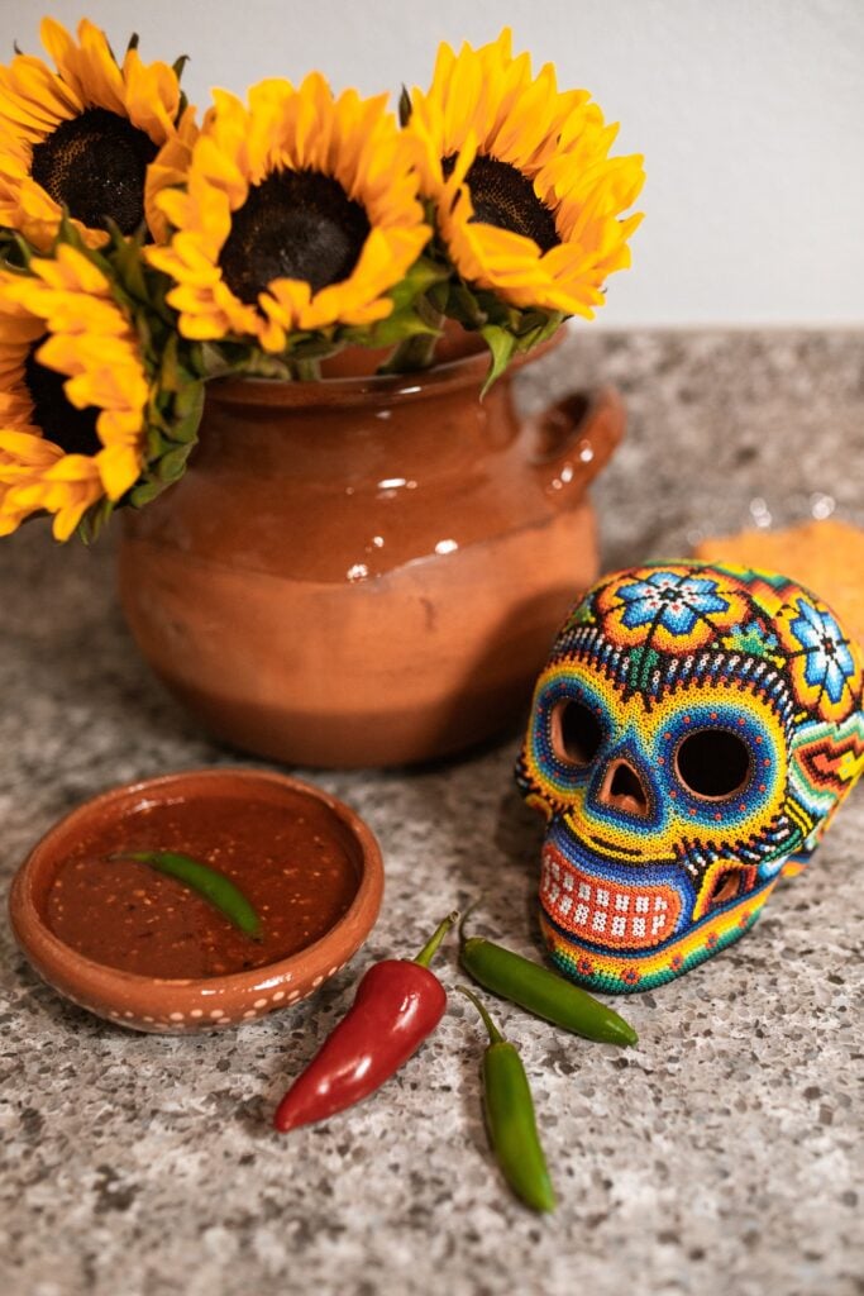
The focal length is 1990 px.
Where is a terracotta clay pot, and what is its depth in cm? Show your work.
Position in the image: (366, 560)
Edge pixels: (141, 646), (617, 439)
Span in pixels = sqrt((617 - 141)^2 + (646 - 439)^2) = 519 px
True span: about 19.3 cm
Distance = focal length * true span / span in pixels = 1990 * 19.3 / 519 = 74.0 cm
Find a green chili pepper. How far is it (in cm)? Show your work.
Position in the image: (514, 1118)
Edge pixels: (462, 985), (536, 1208)
Span in pixels = sqrt((536 - 462)^2 + (1208 - 985)^2) = 235 px
True span: about 7.3 cm
Distance = focal length * true span / span in pixels = 1990 * 7.3 / 235 = 61.8 cm
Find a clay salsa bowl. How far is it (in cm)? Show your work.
Position in the image: (214, 986)
Edge pixels: (14, 932), (382, 865)
Span in pixels = sqrt((382 - 14)^2 + (932 - 865)^2) = 374 px
True span: about 12.4 cm
Distance = focal length * true span / span in pixels = 1990 * 12.4 / 374 = 66.0 cm
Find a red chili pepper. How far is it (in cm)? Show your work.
Position in the image: (370, 1038)
Edge pixels: (283, 1132), (457, 914)
Span in pixels = sqrt((457 - 283)^2 + (1132 - 914)^2) = 279 px
True span: about 8.9 cm
Distance = focal length * true span / span in pixels = 1990 * 8.9 / 279 = 63.5 cm
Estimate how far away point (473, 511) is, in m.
0.741
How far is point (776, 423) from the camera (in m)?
0.939
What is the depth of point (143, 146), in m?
0.654
